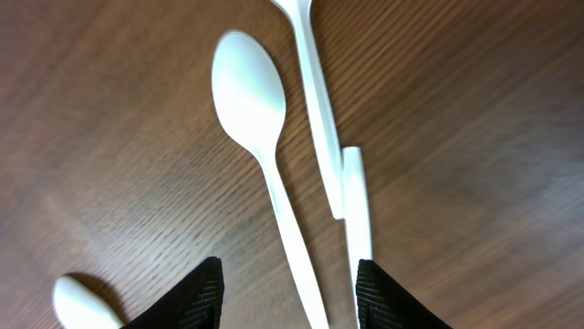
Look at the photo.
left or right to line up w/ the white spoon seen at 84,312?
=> left
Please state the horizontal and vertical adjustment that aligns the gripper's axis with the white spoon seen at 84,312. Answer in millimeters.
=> left: 135, down: 98
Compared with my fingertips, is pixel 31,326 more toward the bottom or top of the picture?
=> bottom
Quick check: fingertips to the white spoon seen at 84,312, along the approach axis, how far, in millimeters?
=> 62
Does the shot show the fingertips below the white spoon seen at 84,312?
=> no
